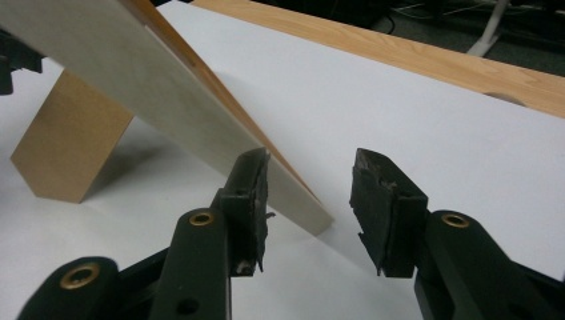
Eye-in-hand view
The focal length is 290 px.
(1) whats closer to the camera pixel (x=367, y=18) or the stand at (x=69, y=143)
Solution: The stand at (x=69, y=143).
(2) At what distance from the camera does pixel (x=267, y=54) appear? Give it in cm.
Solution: Roughly 37.3 centimeters.
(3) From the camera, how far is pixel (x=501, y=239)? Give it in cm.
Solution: Roughly 18.9 centimeters.
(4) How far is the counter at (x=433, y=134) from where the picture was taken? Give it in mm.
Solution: Roughly 255 millimeters.
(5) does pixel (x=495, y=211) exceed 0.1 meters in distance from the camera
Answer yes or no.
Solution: Yes.
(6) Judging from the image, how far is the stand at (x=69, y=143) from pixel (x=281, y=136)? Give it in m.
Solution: Roughly 0.173 meters.
